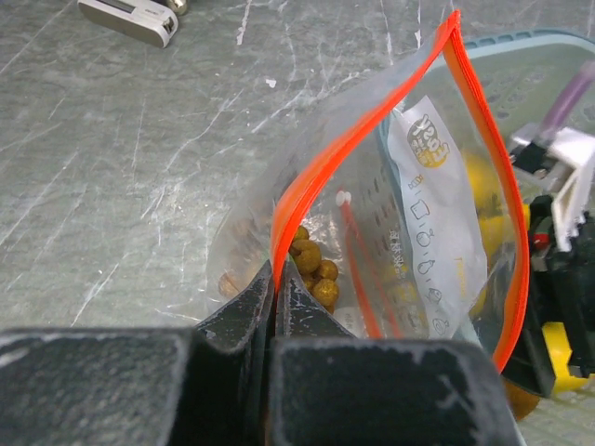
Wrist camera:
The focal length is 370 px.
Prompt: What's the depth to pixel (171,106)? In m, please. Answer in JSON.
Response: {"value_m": 0.403}

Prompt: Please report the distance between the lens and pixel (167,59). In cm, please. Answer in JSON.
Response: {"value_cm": 41.9}

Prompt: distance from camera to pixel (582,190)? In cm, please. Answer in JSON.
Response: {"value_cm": 20.6}

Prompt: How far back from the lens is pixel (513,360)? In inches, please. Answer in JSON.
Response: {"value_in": 9.5}

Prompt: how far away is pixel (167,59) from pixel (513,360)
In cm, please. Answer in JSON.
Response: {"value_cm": 44.5}

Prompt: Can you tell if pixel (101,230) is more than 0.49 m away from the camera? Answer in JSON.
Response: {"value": false}

